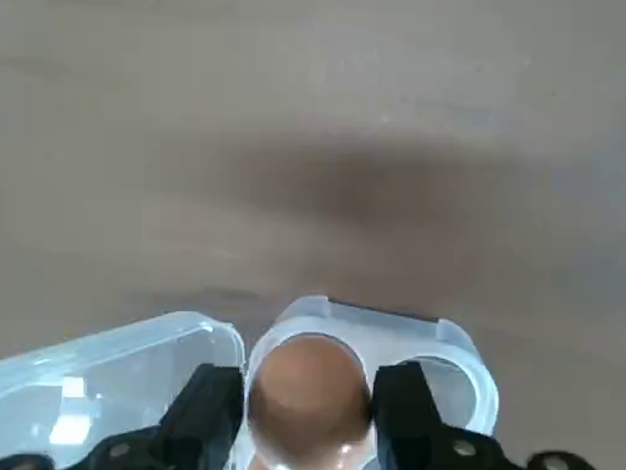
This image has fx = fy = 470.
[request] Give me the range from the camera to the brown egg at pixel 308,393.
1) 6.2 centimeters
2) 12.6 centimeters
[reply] 2
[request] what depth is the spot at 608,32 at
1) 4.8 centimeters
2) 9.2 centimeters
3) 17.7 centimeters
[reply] 3
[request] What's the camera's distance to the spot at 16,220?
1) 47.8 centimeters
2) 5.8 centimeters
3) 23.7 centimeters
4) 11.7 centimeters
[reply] 3
